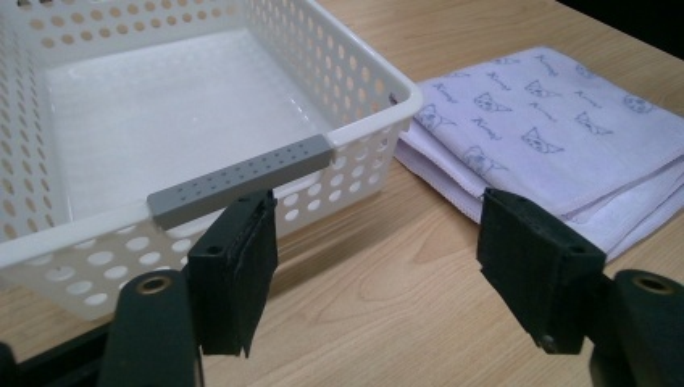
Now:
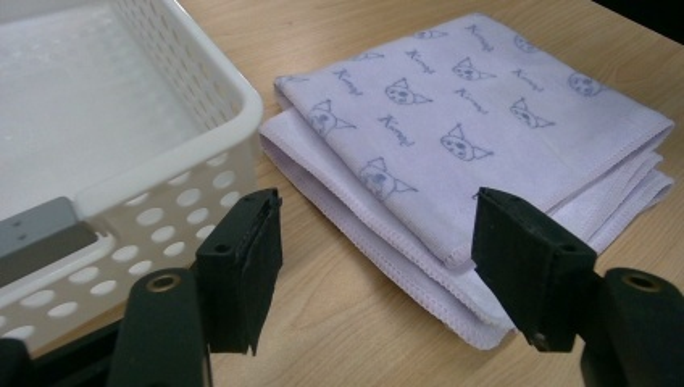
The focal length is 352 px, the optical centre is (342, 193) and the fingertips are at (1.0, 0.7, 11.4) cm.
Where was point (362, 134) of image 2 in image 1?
[461, 129]
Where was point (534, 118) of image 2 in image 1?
[595, 127]
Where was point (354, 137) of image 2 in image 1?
[456, 131]
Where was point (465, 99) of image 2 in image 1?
[538, 110]
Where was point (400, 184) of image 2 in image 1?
[495, 164]
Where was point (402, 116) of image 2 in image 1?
[490, 119]
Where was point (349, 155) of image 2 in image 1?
[454, 142]
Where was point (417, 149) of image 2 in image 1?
[504, 142]
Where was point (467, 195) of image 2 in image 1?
[545, 177]
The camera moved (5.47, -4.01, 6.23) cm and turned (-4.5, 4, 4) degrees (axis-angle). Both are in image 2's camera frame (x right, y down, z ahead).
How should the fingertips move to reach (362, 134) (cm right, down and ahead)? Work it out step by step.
In image 1: (461, 129)
Lens distortion: small
With the camera's turn undone = (461, 129) rotated by (4.5, -4, -4) degrees = (430, 94)
Disparity in x = 430 − 362 = 68 px
Pixels from centre = 430 − 342 = 88 px
Depth = (focal length × move right − pixels from centre × move ahead) / disparity = (352 × 5.47 − 88 × 6.23) / 68 = (1925.44 − 548.24) / 68 = 1377.2 / 68 = 20.3 cm
Right of the camera = (x − centre x) × depth / focal length = (362 − 342) × 20.3 / 352 = 1.2 cm
Down from the camera = (y − centre y) × depth / focal length = (134 − 193) × 20.3 / 352 = -3.4 cm
From the fingertips = (right, down, depth) − fingertips = (1.2, -3.4, 20.3) − (1.0, 0.7, 11.4) = (0.2, -4.1, 8.9) cm
Between the fingers? no
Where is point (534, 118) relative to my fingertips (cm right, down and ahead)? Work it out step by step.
In image 1: (595, 127)
Lens distortion: small
With the camera's turn undone = (595, 127) rotated by (4.5, -4, -4) degrees = (558, 85)
Disparity in y = 85 − 118 = -33 px
Pixels from centre = 85 − 193 = -108 px
Depth = (focal length × move down − pixels from centre × move ahead) / disparity = (352 × (-4.01) − (-108) × 6.23) / (-33) = (-1411.52 − (-672.84)) / (-33) = -738.68 / (-33) = 22.4 cm
Right of the camera = (x − centre x) × depth / focal length = (534 − 342) × 22.4 / 352 = 12.2 cm
Down from the camera = (y − centre y) × depth / focal length = (118 − 193) × 22.4 / 352 = -4.8 cm
From the fingertips = (right, down, depth) − fingertips = (12.2, -4.8, 22.4) − (1.0, 0.7, 11.4) = (11.2, -5.5, 11.0) cm
Between the fingers? no
